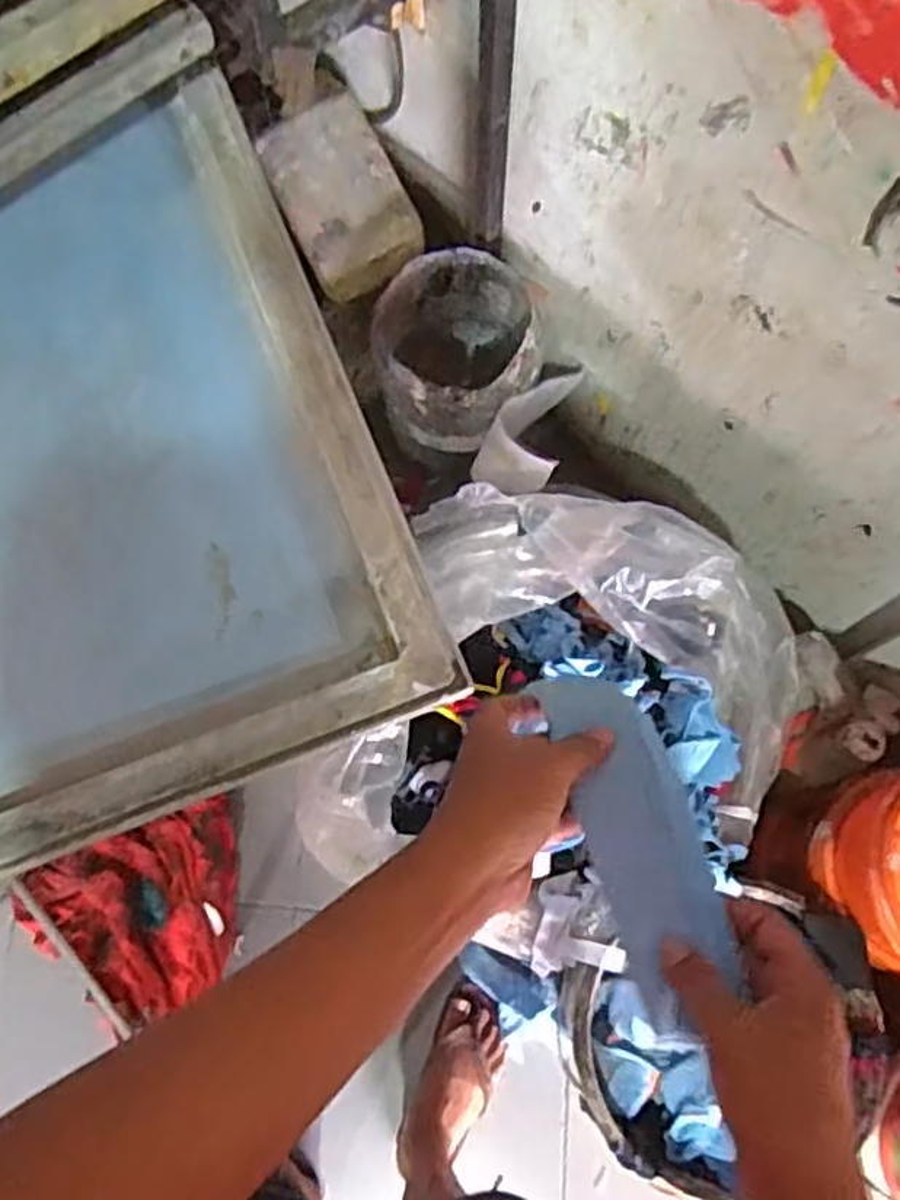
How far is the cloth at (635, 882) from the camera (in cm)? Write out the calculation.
Edge pixels: (561, 677), (691, 1037)
Real size ~ 19.7 cm
Apparent size = sqrt((691 - 561)**2 + (1037 - 677)**2) = 383 px
Focal length ~ 900 px
Distance from the camera = focal length * real size / apparent size = 900 * 19.7 / 383 = 46.3 cm
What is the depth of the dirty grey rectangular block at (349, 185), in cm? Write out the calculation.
Edge pixels: (296, 115), (385, 283)
Real size ~ 28.1 cm
Apparent size = sqrt((385 - 296)**2 + (283 - 115)**2) = 190 px
Distance from the camera = focal length * real size / apparent size = 900 * 28.1 / 190 = 133.1 cm
